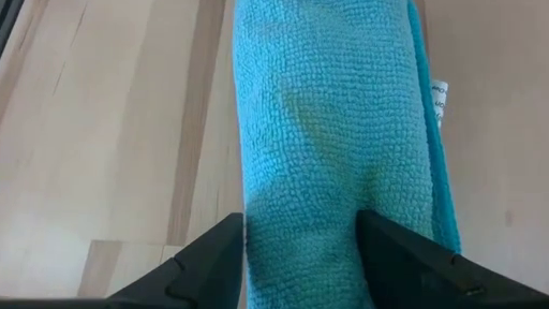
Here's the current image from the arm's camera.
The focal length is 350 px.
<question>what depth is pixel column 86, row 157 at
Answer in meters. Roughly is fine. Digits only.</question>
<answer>0.14</answer>
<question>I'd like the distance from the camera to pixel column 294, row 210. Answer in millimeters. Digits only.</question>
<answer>93</answer>
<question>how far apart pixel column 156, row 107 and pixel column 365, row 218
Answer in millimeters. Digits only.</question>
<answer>90</answer>
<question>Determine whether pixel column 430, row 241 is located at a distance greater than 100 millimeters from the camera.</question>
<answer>nope</answer>
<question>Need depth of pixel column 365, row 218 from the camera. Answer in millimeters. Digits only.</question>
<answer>99</answer>
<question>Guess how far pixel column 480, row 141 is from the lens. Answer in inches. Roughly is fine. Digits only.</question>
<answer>4</answer>
